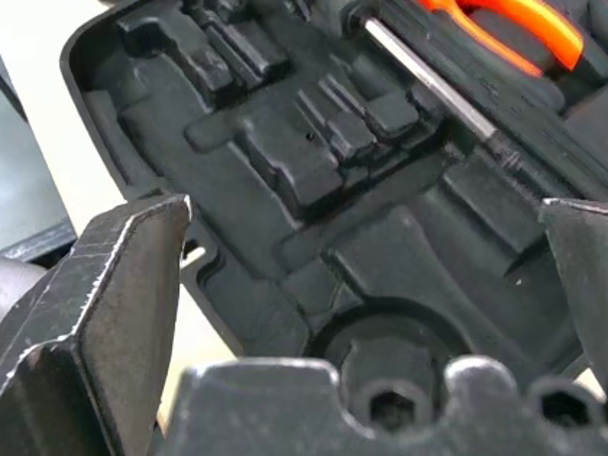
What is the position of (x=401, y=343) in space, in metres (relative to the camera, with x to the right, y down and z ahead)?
(0.034, 0.040, 0.200)

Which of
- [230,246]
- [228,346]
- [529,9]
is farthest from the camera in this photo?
[529,9]

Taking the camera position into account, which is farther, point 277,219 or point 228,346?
point 277,219

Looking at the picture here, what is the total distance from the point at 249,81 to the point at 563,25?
152mm

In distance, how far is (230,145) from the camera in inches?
10.09

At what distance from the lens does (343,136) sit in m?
0.236

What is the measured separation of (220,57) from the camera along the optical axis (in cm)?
26.4

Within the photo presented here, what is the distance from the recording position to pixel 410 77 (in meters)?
0.253

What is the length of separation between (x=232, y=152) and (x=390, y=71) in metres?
0.080

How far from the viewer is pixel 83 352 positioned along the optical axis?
0.195ft

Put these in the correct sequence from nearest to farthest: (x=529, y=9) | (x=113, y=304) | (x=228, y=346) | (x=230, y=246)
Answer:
(x=113, y=304) → (x=228, y=346) → (x=230, y=246) → (x=529, y=9)

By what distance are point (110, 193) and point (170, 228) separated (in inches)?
6.60

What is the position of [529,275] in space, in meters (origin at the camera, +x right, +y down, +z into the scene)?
(0.087, 0.018, 0.217)

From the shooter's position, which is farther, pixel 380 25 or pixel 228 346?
pixel 380 25

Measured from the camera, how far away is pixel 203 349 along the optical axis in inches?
8.41

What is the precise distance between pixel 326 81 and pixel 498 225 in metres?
0.100

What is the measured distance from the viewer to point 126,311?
69 millimetres

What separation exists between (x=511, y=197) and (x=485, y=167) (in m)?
0.017

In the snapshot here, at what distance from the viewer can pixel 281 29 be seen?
284 millimetres

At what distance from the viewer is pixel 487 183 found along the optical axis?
231 millimetres

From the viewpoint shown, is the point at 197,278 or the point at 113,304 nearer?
the point at 113,304

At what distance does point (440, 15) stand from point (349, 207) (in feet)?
0.351

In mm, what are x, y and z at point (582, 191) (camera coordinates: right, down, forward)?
(107, -14, 214)
